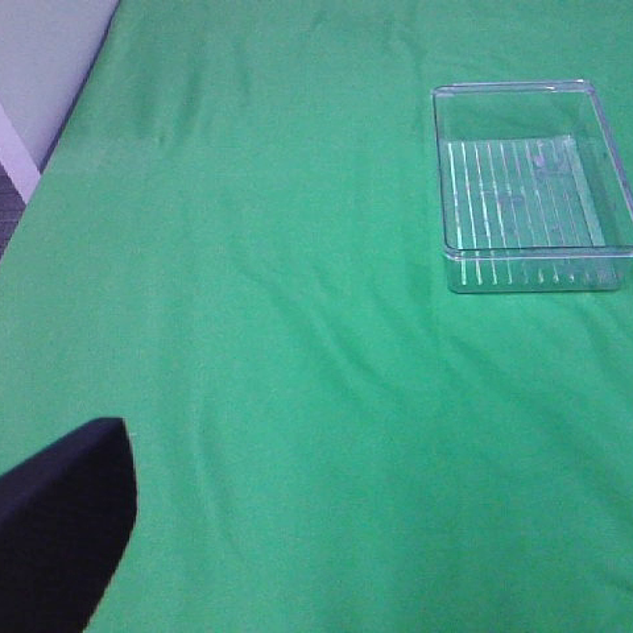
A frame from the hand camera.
How much do the fingers need to go left or right to get in line with the tray at (x=533, y=185)? In centimetres, please. Right by 12.2 cm
I need the approach-axis distance from the fingertips to the tray at (x=533, y=185). In centimetres, please. 42.5 cm
